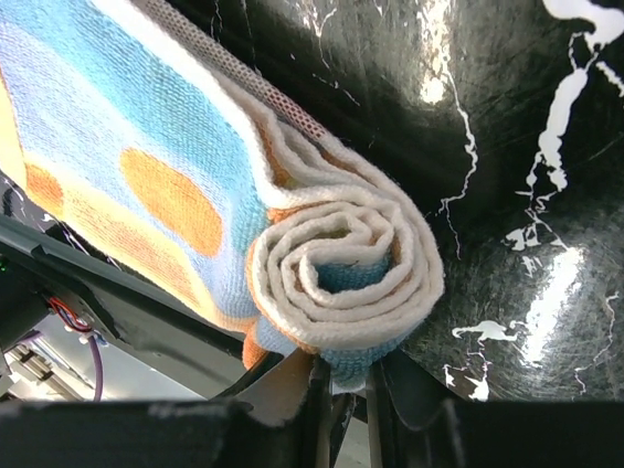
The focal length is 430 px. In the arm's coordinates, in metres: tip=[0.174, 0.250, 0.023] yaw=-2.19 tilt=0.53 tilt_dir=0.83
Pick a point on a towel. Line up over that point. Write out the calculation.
Towel: at (137, 131)
Where the gripper would land: (372, 294)
Gap right in the picture: about -0.070 m
Gap up in the picture: about 0.057 m
Picture right, in the arm's axes = (cos(yaw), sin(yaw)) = (cos(-2.19), sin(-2.19)) = (-0.580, -0.814)
Picture up, in the arm's axes = (-sin(yaw), cos(yaw)) = (0.814, -0.580)
Move = gap right * picture right + gap up * picture up = -0.070 * (-0.580, -0.814) + 0.057 * (0.814, -0.580) = (0.087, 0.024) m
New position = tip + move = (0.174, 0.250) + (0.087, 0.024) = (0.261, 0.274) m
Distance to move = sqrt(0.087^2 + 0.024^2) = 0.090 m
Lined up before moving (within 0.02 m)? 0.090 >= 0.02, so no
